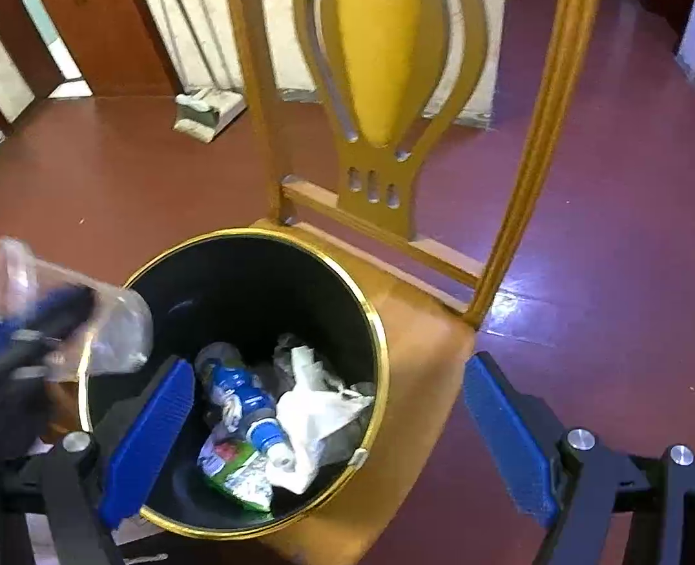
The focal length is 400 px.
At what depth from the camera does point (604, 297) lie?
0.900m

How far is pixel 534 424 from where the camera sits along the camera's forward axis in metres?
0.082

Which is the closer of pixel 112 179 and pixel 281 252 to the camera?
pixel 281 252

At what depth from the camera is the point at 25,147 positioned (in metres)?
1.686

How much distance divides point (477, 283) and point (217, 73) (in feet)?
4.730

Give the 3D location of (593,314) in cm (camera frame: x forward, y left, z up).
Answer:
(88.4, -63.9, -9.5)

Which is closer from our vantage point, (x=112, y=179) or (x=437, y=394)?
(x=437, y=394)

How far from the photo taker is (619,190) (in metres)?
1.055

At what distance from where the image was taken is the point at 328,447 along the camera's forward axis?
0.295 meters

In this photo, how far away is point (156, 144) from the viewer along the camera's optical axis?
56.36 inches

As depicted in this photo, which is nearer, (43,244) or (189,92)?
(43,244)

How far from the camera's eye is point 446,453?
0.789 m

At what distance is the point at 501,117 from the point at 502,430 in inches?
56.17

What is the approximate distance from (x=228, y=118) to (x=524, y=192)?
4.437ft

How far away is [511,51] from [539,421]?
6.234 ft

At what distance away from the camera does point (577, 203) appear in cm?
105.0

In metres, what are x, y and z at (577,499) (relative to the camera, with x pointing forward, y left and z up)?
(0.057, -0.044, -0.042)
